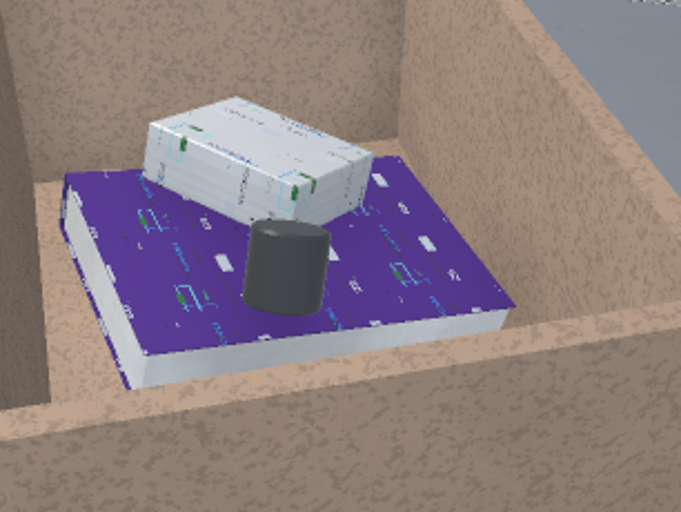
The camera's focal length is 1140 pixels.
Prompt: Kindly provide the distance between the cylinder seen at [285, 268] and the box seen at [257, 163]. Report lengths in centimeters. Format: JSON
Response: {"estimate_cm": 7.2}

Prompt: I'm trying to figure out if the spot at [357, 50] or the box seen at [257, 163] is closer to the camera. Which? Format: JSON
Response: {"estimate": "box seen at [257, 163]"}

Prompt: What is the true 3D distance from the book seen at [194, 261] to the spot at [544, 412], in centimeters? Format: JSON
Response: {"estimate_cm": 19.0}

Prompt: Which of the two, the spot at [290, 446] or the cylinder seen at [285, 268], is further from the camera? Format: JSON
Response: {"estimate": "cylinder seen at [285, 268]"}

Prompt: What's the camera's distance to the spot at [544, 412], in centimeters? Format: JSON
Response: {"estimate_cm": 38.0}

